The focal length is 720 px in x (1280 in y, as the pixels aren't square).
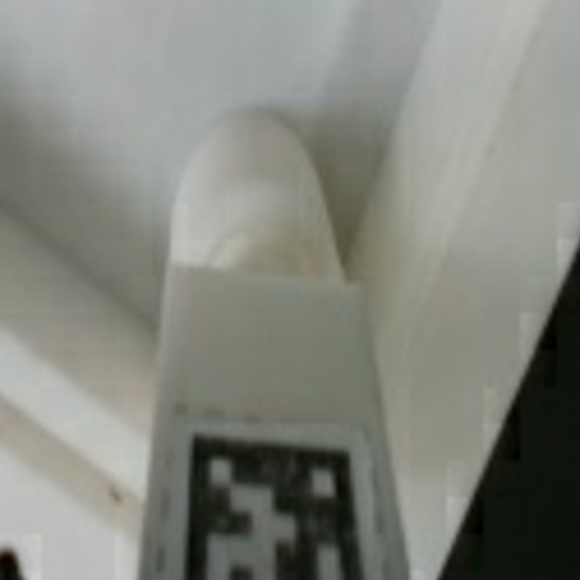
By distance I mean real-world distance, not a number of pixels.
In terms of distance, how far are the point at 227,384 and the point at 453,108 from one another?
5.4 cm

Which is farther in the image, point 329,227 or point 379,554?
point 329,227

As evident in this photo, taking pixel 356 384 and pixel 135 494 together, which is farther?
pixel 135 494

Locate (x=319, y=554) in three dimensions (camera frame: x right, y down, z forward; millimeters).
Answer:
(3, 16, 81)

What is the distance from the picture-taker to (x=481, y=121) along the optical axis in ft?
0.396

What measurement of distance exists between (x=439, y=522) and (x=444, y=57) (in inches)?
1.90

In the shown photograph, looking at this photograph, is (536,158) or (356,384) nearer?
(356,384)

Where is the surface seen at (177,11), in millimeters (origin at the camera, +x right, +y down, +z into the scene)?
(-22, -30, 137)

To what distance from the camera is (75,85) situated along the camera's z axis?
0.138 meters

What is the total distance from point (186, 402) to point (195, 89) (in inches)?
2.35

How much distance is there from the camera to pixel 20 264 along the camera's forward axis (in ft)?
0.444

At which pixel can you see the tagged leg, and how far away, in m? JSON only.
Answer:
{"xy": [278, 416], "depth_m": 0.092}

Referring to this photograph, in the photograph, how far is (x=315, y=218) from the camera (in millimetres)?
129

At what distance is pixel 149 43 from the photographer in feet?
0.453

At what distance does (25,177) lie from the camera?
141 mm

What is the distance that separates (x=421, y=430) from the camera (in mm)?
132

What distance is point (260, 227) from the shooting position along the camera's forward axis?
4.78 inches
